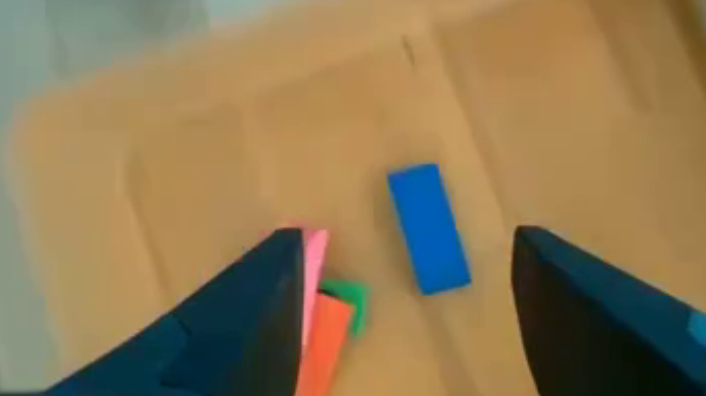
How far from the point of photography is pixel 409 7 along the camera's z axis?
10.58 inches

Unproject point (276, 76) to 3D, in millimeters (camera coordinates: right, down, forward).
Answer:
(-32, -51, 274)

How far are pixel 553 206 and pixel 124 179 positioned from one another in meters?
0.177

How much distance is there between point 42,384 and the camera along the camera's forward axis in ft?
0.929

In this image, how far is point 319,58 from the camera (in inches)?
10.72

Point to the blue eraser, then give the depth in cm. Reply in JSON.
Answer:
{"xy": [427, 226], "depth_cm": 26.0}

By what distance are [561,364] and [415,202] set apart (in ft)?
0.564

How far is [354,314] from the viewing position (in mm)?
263

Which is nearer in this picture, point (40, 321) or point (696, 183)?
point (696, 183)

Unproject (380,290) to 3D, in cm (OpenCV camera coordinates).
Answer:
(1.1, 3.6, 26.9)

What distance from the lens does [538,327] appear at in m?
0.096

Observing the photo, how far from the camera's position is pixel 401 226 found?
0.268 meters

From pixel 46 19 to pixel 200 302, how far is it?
0.255 m

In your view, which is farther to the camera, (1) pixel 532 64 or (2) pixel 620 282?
(1) pixel 532 64

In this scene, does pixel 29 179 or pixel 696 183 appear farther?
pixel 29 179

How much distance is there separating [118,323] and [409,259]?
124 mm

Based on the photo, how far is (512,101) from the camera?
0.865 ft

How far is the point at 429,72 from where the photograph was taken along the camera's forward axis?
0.878 feet
